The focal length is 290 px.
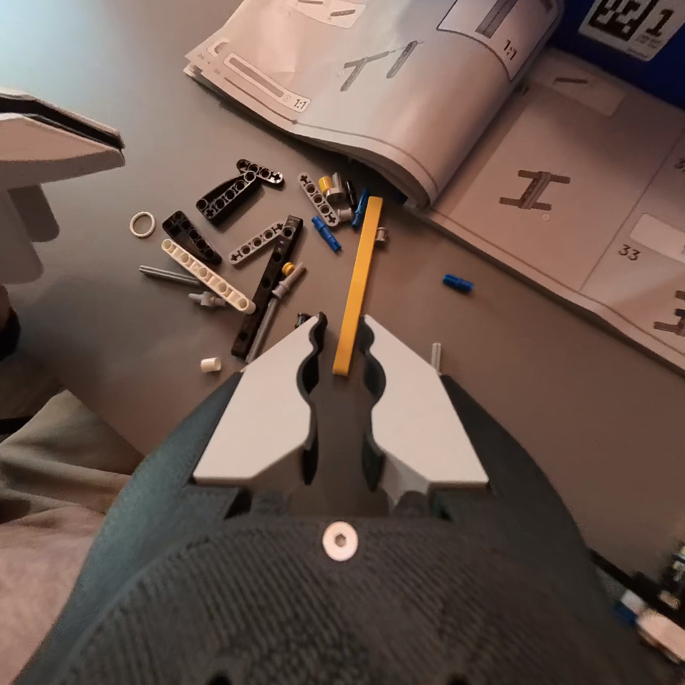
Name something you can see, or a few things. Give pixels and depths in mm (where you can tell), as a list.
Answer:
- partial build [659,622]: 99 mm
- white ring [142,224]
- open instruction booklet [407,92]: 141 mm
- blue pin [457,283]: 155 mm
- thin grey axle [436,358]
- long yellow beam [359,282]: 157 mm

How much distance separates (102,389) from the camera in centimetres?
16.9

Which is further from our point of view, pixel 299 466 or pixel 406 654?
pixel 299 466

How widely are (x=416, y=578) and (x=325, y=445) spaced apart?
0.112 metres

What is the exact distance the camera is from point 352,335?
0.506ft

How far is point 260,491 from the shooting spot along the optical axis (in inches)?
2.48

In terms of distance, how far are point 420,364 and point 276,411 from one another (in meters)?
0.050

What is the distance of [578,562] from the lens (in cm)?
5.1

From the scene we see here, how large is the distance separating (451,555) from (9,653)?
19.5cm

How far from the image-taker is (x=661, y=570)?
0.133 m

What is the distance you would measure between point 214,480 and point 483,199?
0.181 metres

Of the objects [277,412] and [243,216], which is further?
[243,216]

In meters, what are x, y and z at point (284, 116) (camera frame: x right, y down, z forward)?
(-0.035, -0.136, 0.172)

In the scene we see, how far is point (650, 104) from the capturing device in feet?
0.521

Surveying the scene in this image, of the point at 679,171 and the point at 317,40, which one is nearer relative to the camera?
the point at 679,171

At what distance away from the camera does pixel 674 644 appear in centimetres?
9.7

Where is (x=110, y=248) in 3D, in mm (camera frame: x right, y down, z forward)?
(-146, -59, 181)

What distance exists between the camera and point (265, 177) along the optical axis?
177 mm
